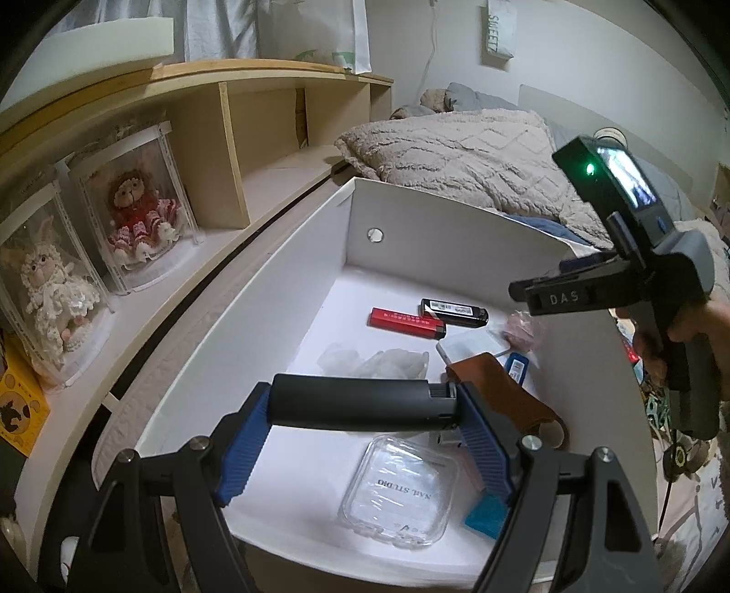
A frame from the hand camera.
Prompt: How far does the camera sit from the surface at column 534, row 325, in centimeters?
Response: 31 centimeters or so.

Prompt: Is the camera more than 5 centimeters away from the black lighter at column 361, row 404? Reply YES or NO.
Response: YES

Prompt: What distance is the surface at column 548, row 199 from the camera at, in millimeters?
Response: The surface at column 548, row 199 sits about 567 millimeters away.

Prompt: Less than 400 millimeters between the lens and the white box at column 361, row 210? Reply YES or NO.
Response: YES

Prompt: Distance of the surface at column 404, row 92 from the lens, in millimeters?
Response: Roughly 945 millimeters.

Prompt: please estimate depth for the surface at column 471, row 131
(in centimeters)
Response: 57 centimeters.

